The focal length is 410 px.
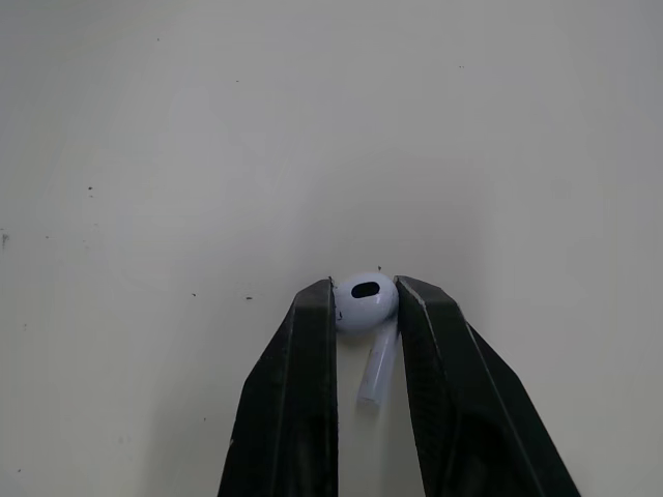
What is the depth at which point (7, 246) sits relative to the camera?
0.353 feet

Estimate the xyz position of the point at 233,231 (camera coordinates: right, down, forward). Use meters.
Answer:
(-0.027, -0.005, 0.108)

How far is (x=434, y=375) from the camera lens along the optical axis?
68 millimetres

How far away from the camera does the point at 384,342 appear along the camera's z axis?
93 mm

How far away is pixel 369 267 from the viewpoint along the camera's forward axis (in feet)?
0.352

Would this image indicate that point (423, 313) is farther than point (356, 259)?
No

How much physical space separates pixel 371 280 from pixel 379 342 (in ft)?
0.056

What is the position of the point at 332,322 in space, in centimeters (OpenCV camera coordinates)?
(0.0, 1.3, 7.5)

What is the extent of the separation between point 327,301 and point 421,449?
3.3 centimetres

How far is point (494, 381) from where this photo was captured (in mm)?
64

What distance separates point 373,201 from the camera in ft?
0.363

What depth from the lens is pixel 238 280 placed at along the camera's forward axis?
10.6 centimetres

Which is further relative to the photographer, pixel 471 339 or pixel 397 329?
pixel 397 329

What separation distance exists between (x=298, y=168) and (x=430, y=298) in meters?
0.054

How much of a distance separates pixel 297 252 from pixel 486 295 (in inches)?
2.03

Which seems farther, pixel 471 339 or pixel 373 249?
pixel 373 249

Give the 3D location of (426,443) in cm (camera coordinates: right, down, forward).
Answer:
(1.7, 3.5, 7.3)

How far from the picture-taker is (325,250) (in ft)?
0.354

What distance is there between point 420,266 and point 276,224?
0.131ft

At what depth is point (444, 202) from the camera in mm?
112

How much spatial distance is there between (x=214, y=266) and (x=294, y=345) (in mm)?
45
